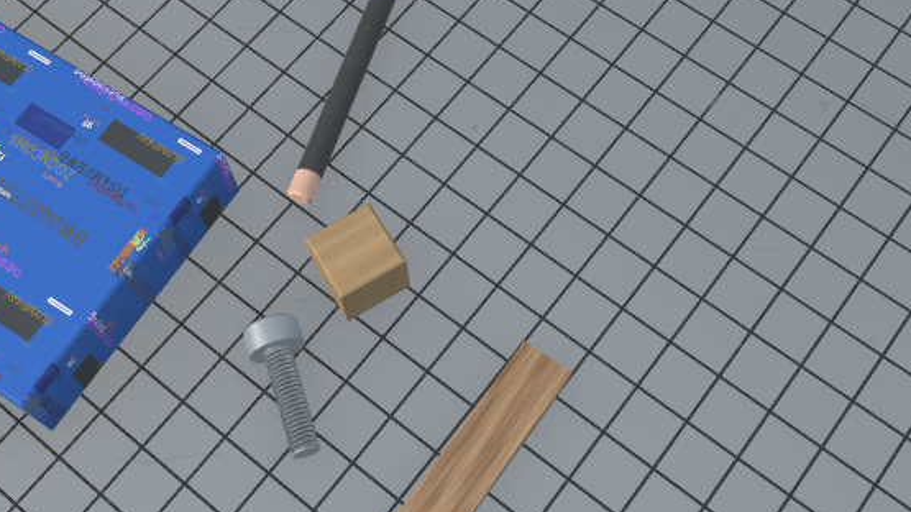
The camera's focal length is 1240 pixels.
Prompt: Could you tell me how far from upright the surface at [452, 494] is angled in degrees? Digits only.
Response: 90

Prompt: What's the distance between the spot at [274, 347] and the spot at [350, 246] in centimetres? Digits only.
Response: 3

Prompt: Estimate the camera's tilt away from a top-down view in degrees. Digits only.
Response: 22

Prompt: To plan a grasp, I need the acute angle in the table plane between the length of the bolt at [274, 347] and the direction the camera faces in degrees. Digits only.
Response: 15

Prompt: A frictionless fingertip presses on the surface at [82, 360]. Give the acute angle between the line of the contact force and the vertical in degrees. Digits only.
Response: 90

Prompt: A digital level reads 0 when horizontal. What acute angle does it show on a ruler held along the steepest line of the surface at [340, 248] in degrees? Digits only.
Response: 0

